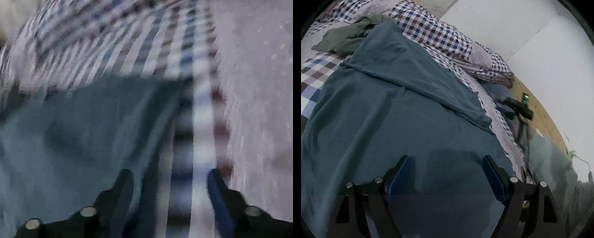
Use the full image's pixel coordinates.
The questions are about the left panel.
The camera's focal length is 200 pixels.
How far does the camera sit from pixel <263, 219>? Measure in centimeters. It's 7 cm away.
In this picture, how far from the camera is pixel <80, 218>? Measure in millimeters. Depth: 72 mm.
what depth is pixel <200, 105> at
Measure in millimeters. I'd estimate 243 mm.
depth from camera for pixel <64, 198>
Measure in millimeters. 218 mm, roughly.
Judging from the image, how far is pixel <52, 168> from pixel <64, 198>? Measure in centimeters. Roughly 6 cm.
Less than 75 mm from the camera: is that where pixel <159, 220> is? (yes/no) No
